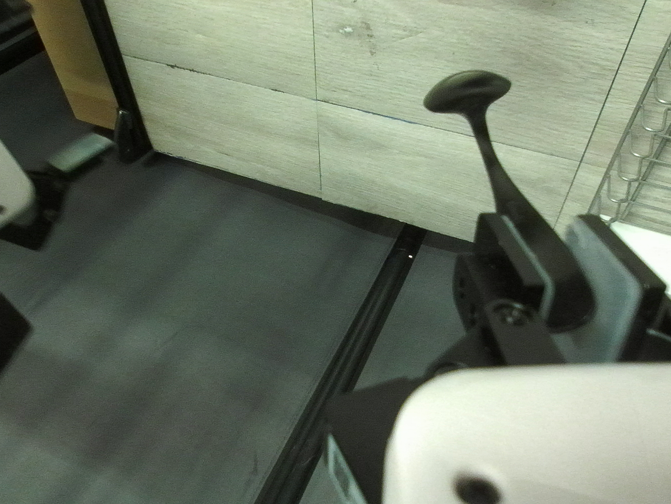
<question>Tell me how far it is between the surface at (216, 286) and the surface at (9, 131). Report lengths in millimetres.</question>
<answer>They're about 495 millimetres apart.</answer>
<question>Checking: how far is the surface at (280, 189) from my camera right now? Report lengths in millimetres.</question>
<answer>It's about 853 millimetres away.</answer>
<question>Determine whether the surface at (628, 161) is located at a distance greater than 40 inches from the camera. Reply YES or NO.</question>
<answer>NO</answer>
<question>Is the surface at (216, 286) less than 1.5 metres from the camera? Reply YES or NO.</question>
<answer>YES</answer>
